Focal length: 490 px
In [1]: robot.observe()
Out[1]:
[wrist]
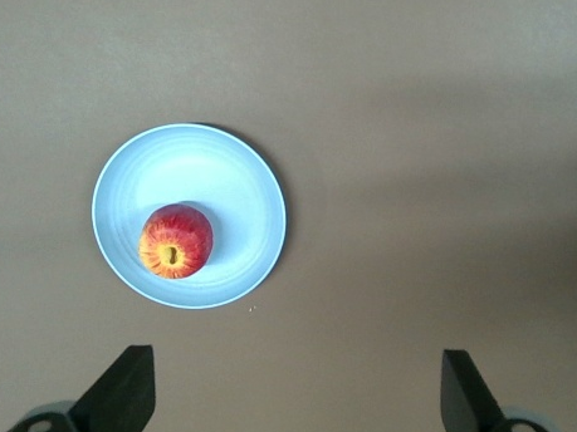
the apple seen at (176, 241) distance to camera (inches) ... 18.2
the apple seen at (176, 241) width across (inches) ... 2.7
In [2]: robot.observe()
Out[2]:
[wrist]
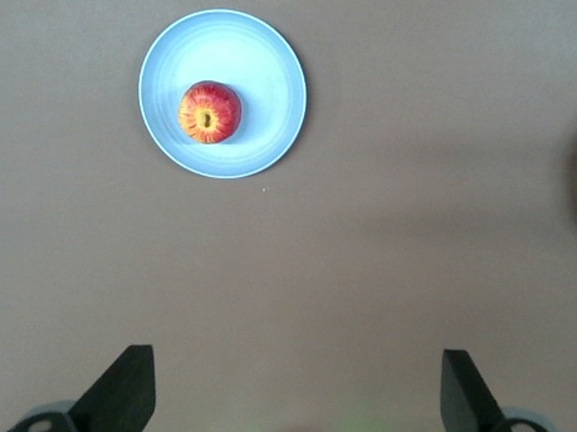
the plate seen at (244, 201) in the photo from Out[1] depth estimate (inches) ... 20.3
